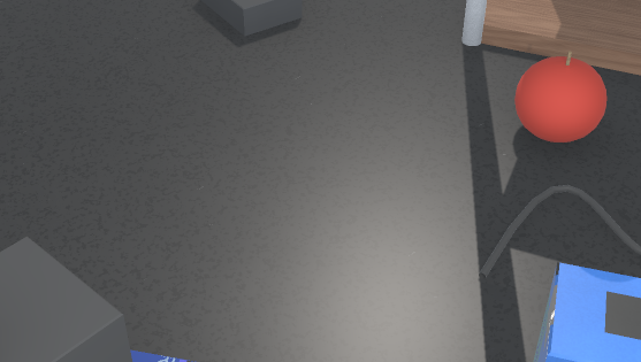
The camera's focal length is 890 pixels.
please estimate depth for the surface at (x=276, y=318) -> 20.1 inches
How far from the camera would you say the surface at (x=452, y=10) is? -> 31.4 inches
Kindly provide the distance between the surface at (x=291, y=63) and the surface at (x=276, y=318). -> 10.9 inches
Does the surface at (x=311, y=147) fall at a range of less than 53 inches from the camera? Return a boolean. -> true
What distance is the surface at (x=541, y=132) from the camera at? -> 24.6 inches
how much further back is the surface at (x=291, y=63) compared to the surface at (x=554, y=113) -> 4.6 inches
